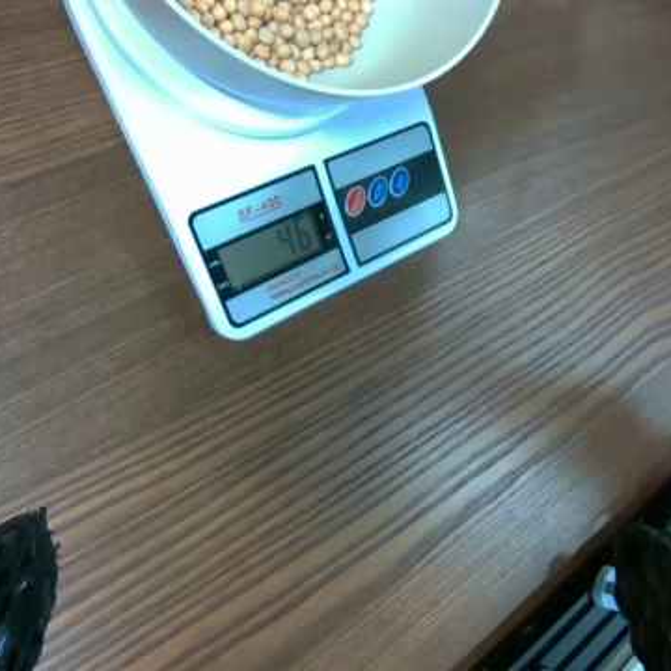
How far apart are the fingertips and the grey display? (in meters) 0.206
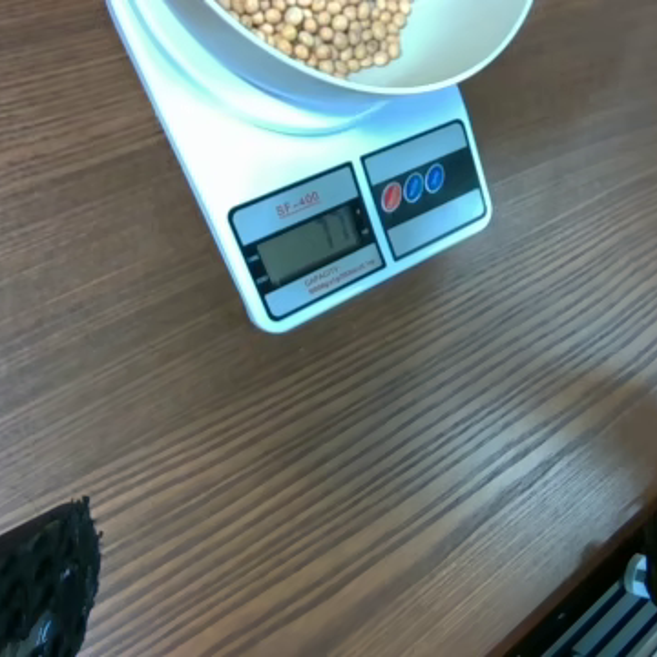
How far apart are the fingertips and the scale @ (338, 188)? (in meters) 0.215
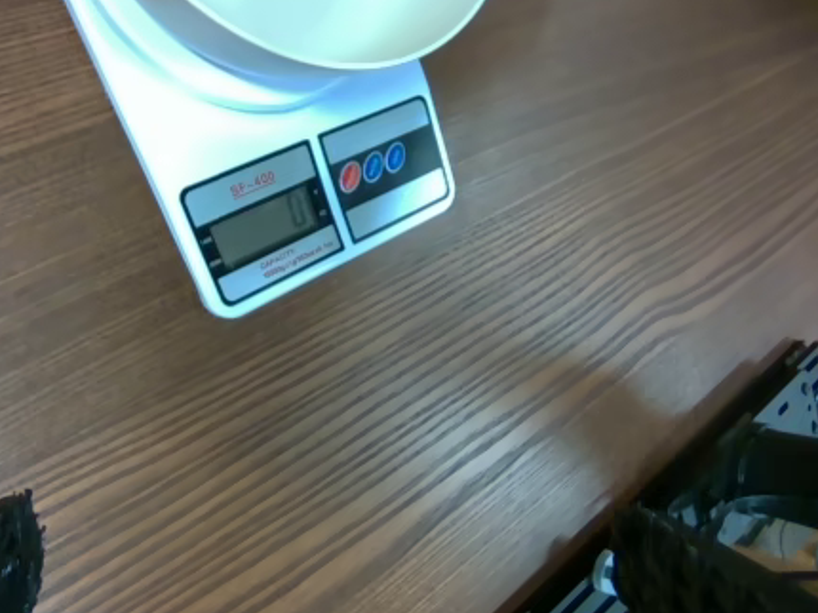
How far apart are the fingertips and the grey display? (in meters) 0.205
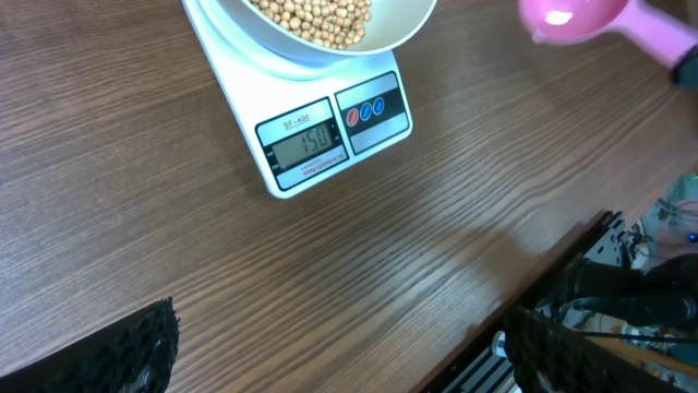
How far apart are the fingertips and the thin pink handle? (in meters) 0.309
